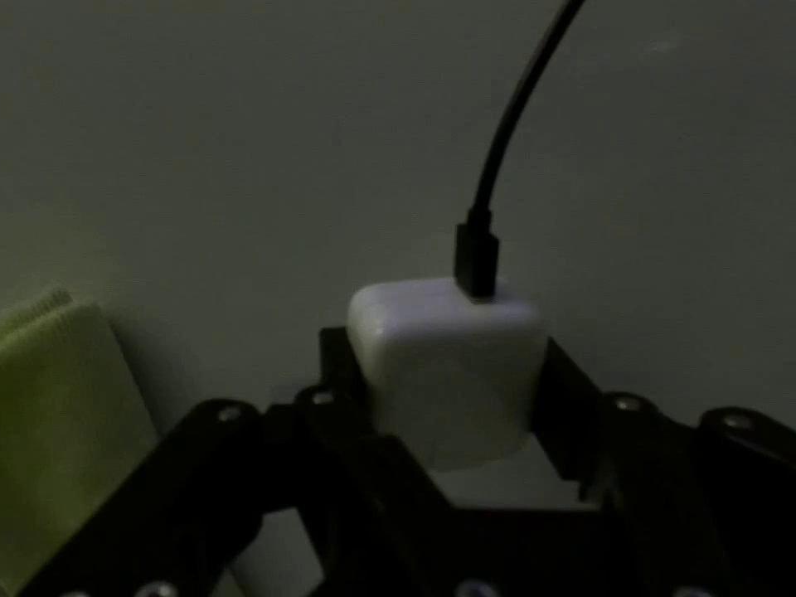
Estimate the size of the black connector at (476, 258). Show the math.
Real size: about 2.0 cm
Endpoints: (474, 298), (479, 211)
Size in the image = sqrt((479 - 474)^2 + (298 - 211)^2) = 87 px
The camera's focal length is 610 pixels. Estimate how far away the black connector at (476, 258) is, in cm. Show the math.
Depth = focal length * real size / size in the image = 610 * 2.0 / 87 = 14.0 cm
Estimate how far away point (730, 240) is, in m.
0.162
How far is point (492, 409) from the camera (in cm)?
14.9
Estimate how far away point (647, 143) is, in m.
0.163
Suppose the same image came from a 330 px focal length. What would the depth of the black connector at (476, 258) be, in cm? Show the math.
Depth = focal length * real size / size in the image = 330 * 2.0 / 87 = 7.6 cm
